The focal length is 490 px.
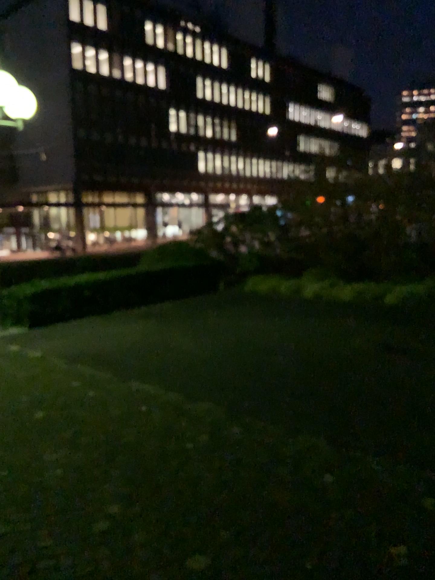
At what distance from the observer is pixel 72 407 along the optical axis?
422 centimetres

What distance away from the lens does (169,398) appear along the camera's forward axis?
439 centimetres

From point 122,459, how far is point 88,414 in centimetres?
92

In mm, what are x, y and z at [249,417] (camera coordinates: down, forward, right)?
(1063, 3926, 261)

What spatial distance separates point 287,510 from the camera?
263 cm

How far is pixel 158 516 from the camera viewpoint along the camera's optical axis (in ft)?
8.57

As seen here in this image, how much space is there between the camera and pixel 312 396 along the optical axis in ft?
14.2

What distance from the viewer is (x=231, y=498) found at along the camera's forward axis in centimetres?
276

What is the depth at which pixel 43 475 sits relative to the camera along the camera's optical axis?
3.07 m

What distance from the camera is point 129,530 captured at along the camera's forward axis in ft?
8.23

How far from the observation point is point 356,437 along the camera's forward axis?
11.5 ft

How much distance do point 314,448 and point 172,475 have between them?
3.25 ft

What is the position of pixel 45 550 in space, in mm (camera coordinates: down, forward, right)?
(1290, 2377, -827)

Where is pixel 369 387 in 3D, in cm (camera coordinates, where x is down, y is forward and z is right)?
(95, 450, 140)
